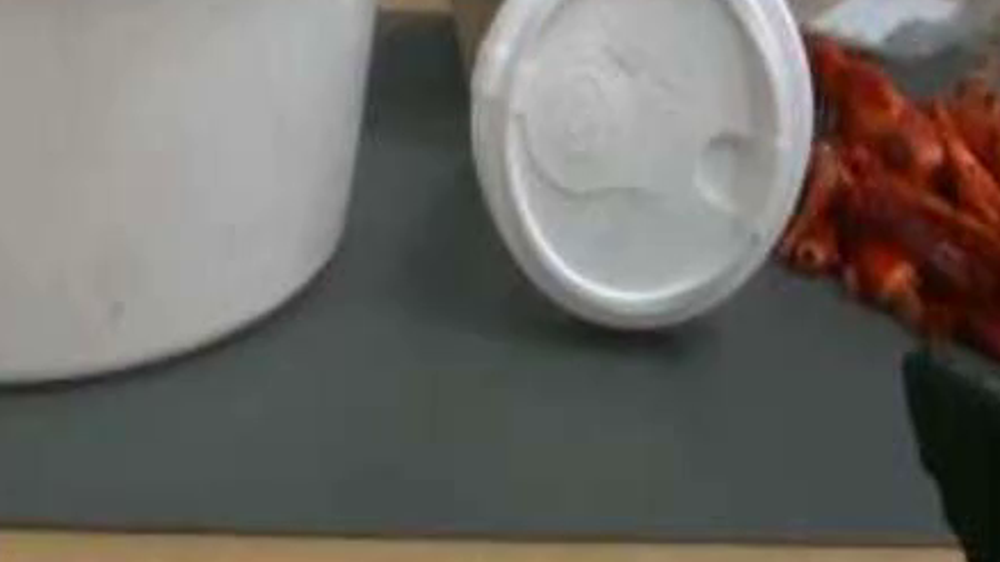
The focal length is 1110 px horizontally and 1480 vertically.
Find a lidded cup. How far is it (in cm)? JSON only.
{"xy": [638, 119], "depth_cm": 30.1}
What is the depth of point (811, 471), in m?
0.278
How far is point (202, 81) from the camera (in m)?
0.276
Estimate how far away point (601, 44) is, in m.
0.300
